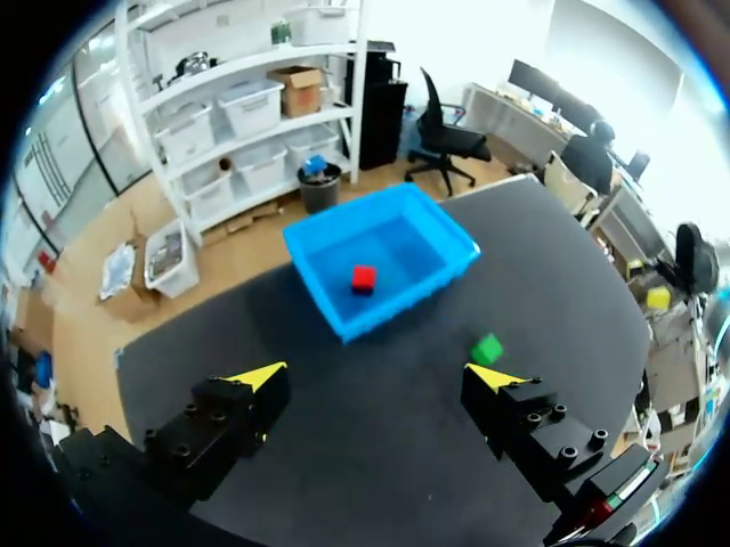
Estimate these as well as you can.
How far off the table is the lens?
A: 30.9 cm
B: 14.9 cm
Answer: A: 30.9 cm
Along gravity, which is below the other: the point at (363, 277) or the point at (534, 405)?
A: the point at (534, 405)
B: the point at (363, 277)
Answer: B: the point at (363, 277)
